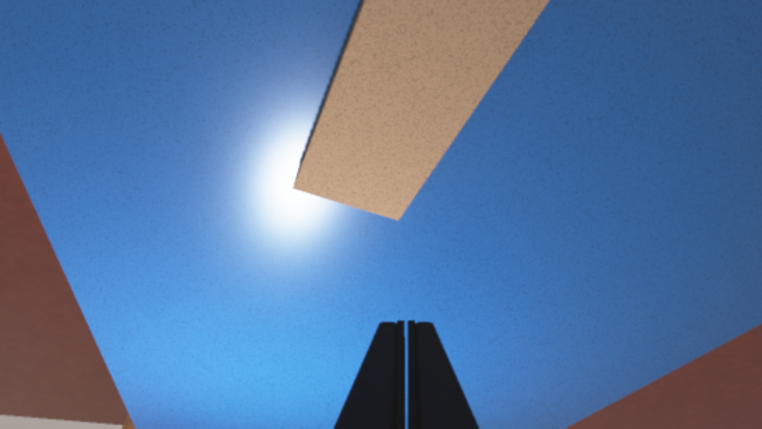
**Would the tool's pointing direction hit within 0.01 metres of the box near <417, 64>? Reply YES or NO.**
NO

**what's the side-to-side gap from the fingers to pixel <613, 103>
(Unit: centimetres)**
right by 16.8 centimetres

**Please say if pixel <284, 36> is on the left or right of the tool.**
left

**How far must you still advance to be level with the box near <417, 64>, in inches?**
8.0 inches

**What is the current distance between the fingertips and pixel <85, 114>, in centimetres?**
35.3 centimetres

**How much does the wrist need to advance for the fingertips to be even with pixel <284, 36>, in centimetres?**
22.1 centimetres

